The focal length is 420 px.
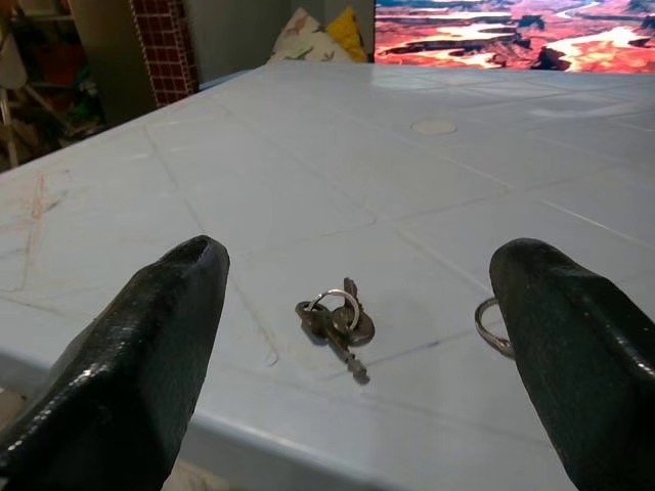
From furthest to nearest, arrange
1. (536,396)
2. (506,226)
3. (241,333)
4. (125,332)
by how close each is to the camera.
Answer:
(506,226) → (241,333) → (536,396) → (125,332)

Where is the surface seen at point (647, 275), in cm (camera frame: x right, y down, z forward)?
(17.7, 1.9, 22.5)

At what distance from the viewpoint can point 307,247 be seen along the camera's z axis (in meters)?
0.265

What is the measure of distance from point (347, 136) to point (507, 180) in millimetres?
177

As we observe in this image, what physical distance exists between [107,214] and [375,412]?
25.8cm

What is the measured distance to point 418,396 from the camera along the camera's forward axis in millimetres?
169

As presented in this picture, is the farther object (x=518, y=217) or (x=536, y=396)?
(x=518, y=217)

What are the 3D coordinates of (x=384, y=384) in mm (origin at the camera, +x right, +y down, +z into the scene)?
(25, 61, 175)

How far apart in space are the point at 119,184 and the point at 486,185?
31.4 cm

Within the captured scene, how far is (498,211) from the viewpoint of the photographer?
0.962 feet

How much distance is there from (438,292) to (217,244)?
15.1cm

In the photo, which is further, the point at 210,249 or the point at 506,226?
the point at 506,226

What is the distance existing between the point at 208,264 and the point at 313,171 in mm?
288

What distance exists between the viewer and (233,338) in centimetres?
20.1

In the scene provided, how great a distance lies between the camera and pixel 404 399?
16.8cm

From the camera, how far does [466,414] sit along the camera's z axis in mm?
160

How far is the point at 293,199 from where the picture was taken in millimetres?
322

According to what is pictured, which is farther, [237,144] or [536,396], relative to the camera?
[237,144]

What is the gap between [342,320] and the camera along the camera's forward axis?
202 millimetres

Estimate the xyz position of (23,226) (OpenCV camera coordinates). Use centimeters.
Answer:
(-22.6, -1.1, 30.9)

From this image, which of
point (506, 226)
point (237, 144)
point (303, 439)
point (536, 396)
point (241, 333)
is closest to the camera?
point (536, 396)

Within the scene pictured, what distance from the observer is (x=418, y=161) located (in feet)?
1.242

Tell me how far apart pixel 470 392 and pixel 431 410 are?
1.9 cm
